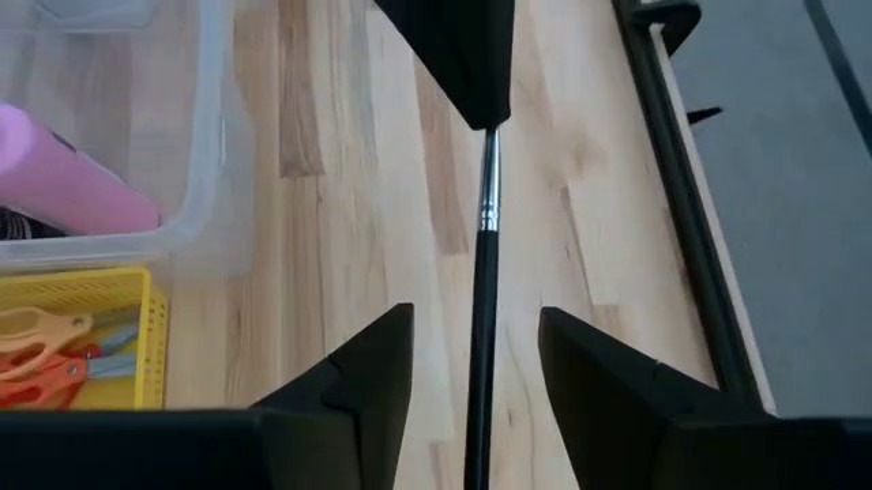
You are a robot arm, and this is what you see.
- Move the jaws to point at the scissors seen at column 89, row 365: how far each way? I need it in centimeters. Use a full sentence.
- The lateral and vertical move bringing the gripper in line with the scissors seen at column 89, row 365 is 26.8cm left and 14.1cm down.
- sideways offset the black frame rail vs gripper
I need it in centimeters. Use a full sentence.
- In the left-right direction, the black frame rail is displaced from the claw by 22.7cm right.
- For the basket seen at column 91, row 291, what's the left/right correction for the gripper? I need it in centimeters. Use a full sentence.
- Measured left/right from the fingertips, the basket sits 26.2cm left.
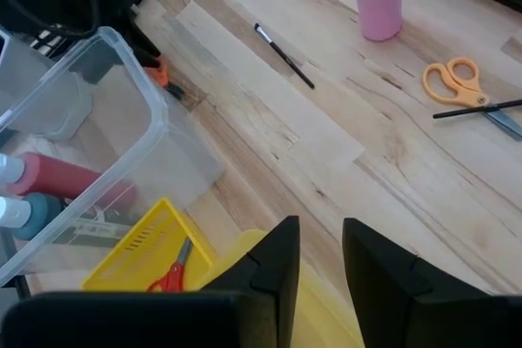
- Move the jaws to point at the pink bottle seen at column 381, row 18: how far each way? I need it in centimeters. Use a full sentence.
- The lateral and vertical move bringing the gripper in line with the pink bottle seen at column 381, row 18 is 9.3cm right and 9.8cm up.
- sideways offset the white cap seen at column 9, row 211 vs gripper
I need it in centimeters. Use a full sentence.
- In the left-right direction, the white cap seen at column 9, row 211 is displaced from the claw by 27.9cm left.
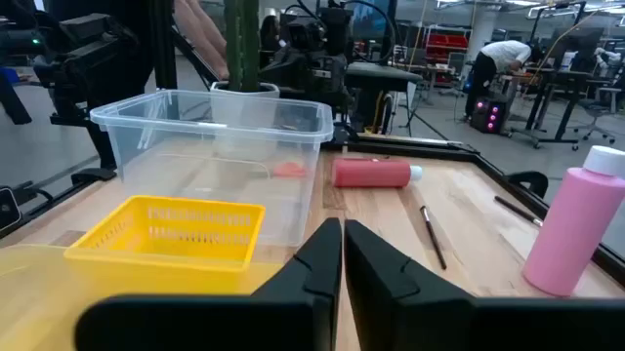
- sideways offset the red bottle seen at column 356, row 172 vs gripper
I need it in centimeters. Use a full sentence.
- In the left-right direction, the red bottle seen at column 356, row 172 is displaced from the claw by 6.4cm right.
